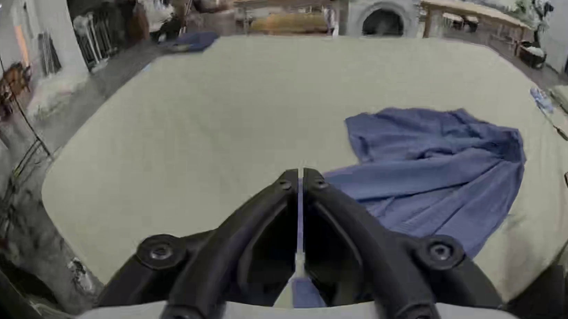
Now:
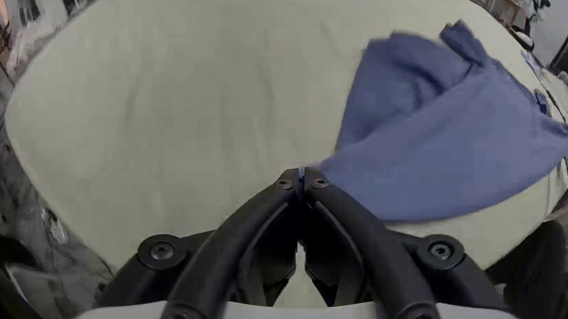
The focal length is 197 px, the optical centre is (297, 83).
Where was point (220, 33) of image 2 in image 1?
[236, 165]
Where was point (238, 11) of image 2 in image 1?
[249, 136]
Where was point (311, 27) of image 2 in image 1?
[313, 153]
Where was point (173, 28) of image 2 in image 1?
[195, 154]
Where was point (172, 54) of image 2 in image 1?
[199, 187]
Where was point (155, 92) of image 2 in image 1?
[191, 223]
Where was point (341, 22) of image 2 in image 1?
[341, 140]
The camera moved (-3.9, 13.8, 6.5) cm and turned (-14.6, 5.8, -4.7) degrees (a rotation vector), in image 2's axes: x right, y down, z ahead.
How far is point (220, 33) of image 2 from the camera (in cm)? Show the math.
Same point in image 1: (236, 165)
Lens distortion: too large to triangulate
Depth by eye: about 30.0 cm
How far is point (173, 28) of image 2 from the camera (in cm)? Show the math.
Same point in image 1: (195, 154)
Lens distortion: too large to triangulate
Depth by eye: about 30.5 cm
